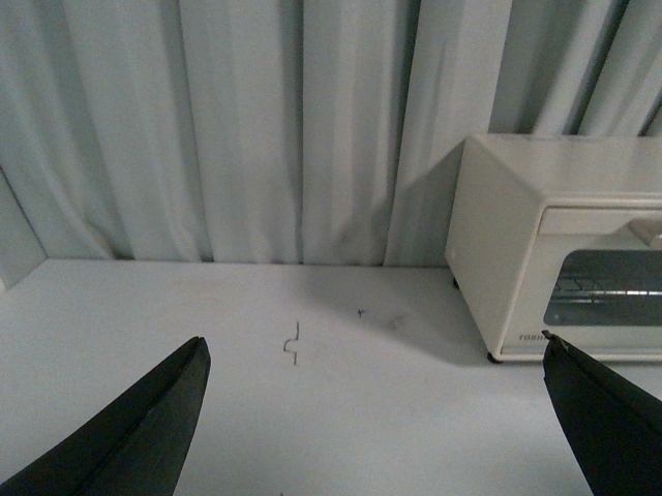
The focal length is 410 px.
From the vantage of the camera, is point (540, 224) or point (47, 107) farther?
point (47, 107)

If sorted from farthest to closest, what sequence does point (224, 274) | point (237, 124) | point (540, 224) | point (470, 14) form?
1. point (224, 274)
2. point (237, 124)
3. point (470, 14)
4. point (540, 224)

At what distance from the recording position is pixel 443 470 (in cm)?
34.8

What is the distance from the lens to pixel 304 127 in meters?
0.480

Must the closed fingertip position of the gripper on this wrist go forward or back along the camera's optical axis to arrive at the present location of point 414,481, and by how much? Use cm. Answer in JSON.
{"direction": "forward", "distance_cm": 23.9}

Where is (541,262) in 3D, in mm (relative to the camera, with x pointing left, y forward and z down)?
(-184, 359, 8)

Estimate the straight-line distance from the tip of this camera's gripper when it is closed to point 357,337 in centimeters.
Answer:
39.1

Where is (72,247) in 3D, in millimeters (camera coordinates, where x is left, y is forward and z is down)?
(371, 590, -9)

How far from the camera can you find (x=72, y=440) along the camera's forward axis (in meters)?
0.066

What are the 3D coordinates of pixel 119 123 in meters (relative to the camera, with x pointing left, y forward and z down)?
(0.246, 0.477, -0.152)

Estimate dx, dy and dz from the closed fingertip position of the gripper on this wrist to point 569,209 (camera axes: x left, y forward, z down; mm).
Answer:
(-182, 227, -57)

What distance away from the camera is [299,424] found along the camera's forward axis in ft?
1.256

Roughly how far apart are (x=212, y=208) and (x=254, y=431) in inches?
11.52

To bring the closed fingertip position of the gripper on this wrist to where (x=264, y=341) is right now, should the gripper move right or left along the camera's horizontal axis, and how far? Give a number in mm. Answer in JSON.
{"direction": "left", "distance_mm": 85}

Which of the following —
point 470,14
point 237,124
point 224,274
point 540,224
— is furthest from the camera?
point 224,274

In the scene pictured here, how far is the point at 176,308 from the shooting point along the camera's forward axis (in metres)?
0.518

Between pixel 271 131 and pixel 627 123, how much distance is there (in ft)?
1.378

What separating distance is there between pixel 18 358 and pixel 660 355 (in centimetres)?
67.4

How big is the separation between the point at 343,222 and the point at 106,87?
1.050 feet

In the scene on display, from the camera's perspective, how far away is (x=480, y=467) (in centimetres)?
35.1

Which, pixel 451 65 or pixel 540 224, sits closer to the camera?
pixel 540 224

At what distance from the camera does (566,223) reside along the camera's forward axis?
0.335m

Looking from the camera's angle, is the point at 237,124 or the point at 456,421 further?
the point at 237,124

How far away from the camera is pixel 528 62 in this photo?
18.24 inches

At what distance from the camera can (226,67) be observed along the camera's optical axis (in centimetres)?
44.7

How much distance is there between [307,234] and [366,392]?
23.4cm

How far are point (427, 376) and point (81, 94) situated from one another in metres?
0.501
